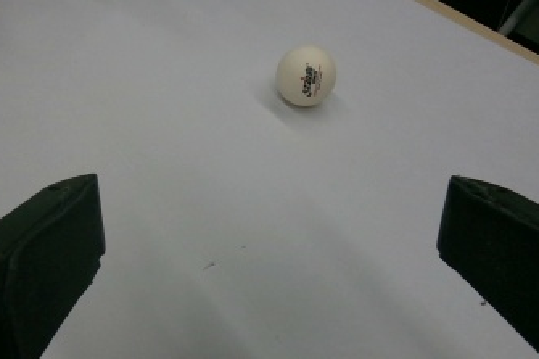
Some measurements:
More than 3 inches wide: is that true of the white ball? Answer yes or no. No
